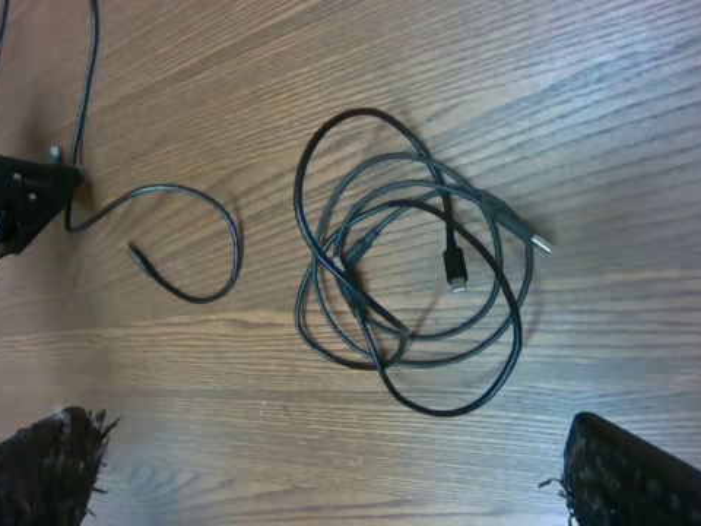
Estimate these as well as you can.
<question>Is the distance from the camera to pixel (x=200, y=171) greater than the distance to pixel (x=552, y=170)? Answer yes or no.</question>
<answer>yes</answer>
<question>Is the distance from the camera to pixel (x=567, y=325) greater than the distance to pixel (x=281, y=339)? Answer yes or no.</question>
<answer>no</answer>
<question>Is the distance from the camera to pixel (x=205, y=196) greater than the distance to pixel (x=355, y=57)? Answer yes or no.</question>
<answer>yes</answer>
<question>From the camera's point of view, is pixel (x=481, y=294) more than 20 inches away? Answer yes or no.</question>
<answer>no</answer>
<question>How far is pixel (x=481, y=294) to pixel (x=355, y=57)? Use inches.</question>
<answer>7.2</answer>
